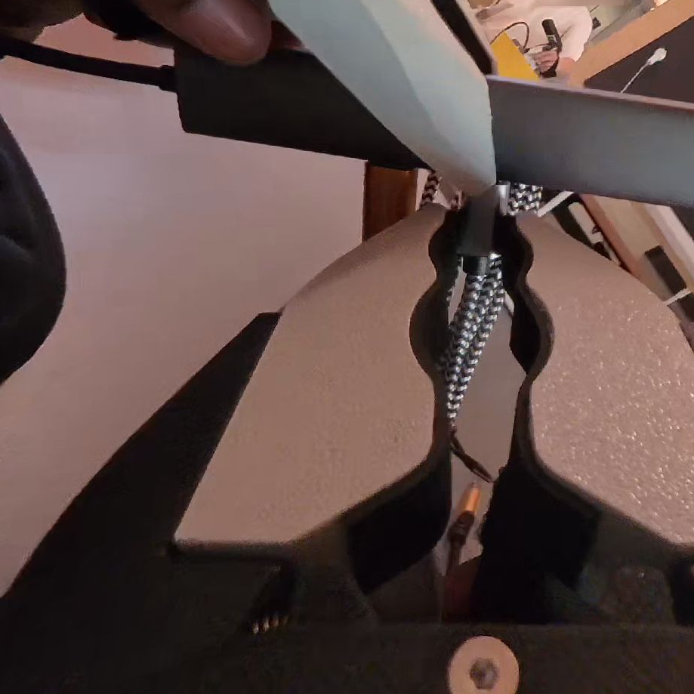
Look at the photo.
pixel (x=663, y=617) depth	2.2 inches
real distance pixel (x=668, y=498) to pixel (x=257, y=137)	4.0 inches
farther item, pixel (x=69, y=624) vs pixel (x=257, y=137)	pixel (x=257, y=137)
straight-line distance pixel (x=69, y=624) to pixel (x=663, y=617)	2.2 inches
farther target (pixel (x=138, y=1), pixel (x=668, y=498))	pixel (x=138, y=1)
